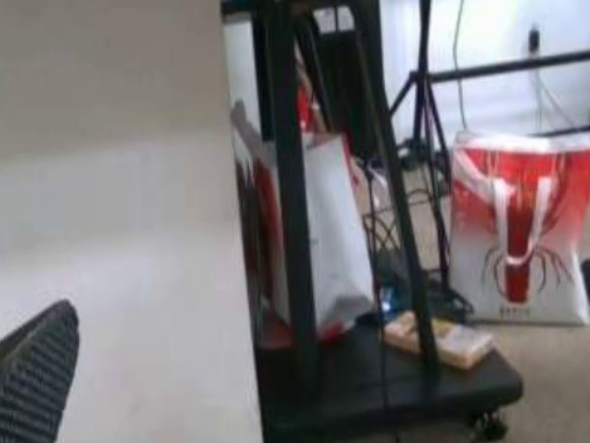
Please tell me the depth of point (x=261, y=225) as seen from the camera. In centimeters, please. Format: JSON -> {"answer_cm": 113.7}
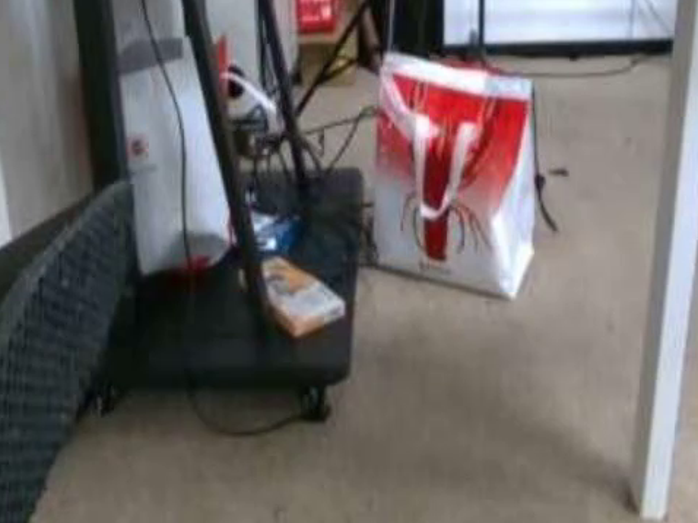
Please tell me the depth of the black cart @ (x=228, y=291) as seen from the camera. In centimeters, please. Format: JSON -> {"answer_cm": 120.9}
